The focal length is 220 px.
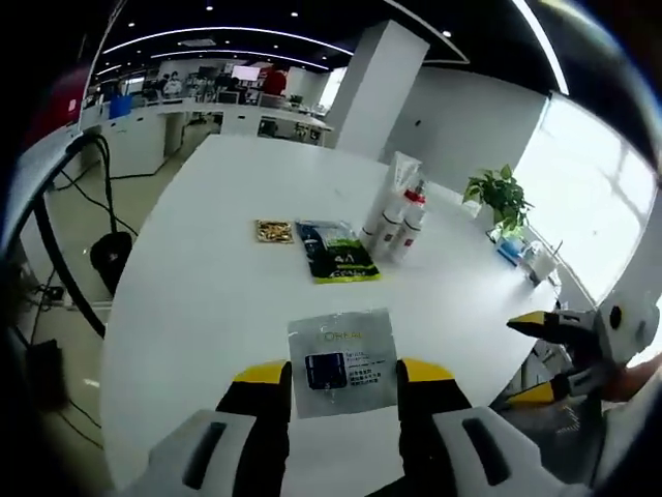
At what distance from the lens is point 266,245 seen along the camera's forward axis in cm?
31.0

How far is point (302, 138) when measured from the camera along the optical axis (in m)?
3.759

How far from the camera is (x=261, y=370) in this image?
93 millimetres

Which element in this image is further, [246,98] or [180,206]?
[246,98]

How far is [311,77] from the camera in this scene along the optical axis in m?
4.253

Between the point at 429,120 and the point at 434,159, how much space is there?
2.155ft

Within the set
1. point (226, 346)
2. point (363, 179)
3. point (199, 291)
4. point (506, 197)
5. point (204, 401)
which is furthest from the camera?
point (506, 197)

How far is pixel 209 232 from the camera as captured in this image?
0.285 metres

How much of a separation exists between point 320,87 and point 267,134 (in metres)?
2.809

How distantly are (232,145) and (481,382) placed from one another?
94.0 centimetres

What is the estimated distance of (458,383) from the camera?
0.233m

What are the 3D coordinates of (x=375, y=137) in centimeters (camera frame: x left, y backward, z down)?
(-45.9, -250.8, -162.9)

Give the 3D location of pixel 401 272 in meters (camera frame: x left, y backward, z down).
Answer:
(-0.109, -0.380, 0.020)

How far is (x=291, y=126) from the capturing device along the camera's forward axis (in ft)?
12.300

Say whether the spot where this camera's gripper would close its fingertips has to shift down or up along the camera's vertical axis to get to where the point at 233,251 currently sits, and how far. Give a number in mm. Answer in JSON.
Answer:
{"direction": "up", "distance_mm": 65}

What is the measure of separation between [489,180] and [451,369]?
1.058 meters

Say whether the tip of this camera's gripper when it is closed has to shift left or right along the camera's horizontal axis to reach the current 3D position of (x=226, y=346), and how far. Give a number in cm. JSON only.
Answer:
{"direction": "left", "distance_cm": 10.9}

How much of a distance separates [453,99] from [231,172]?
318.4 cm

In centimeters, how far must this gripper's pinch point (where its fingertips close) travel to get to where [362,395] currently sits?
3.4

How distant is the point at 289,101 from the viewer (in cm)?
371.6

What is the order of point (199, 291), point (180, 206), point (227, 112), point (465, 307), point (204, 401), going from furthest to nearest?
point (227, 112)
point (465, 307)
point (180, 206)
point (199, 291)
point (204, 401)

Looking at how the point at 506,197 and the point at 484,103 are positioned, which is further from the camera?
the point at 484,103

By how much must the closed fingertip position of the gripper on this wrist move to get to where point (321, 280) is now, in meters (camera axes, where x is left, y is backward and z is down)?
(0.024, -0.173, -0.025)

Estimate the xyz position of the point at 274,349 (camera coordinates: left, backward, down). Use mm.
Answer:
(66, -198, 87)

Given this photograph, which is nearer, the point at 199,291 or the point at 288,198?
the point at 199,291

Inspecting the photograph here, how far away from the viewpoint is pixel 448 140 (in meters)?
2.331

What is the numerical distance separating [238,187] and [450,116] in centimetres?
308.2
